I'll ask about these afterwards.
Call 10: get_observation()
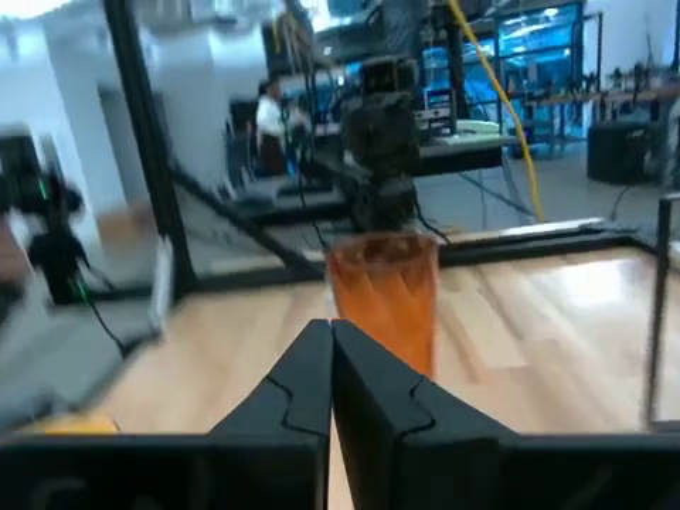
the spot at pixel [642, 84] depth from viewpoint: 464 cm.
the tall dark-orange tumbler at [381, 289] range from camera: 31 cm.
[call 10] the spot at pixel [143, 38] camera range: 69 cm.
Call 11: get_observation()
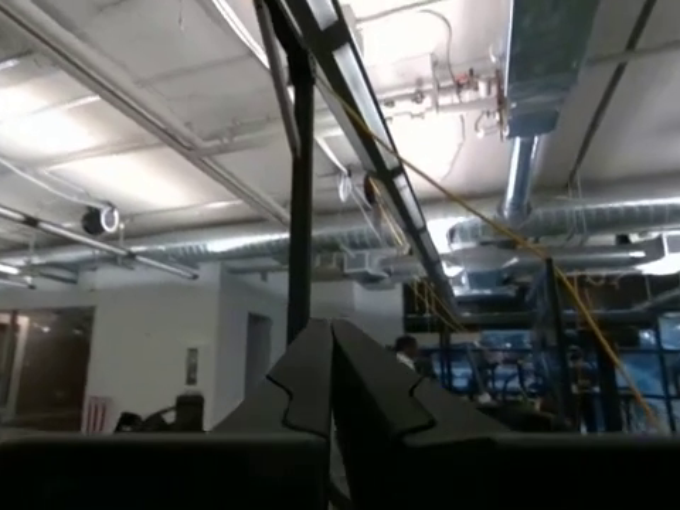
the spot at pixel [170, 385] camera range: 570 cm.
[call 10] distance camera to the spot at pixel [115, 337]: 65 cm.
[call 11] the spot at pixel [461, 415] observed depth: 7 cm.
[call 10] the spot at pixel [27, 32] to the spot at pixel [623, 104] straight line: 592 cm.
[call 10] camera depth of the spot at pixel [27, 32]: 418 cm.
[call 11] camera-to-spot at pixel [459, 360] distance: 576 cm.
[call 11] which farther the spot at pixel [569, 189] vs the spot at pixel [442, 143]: The spot at pixel [569, 189].
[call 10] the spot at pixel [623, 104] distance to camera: 483 cm.
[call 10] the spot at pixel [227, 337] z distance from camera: 61 cm.
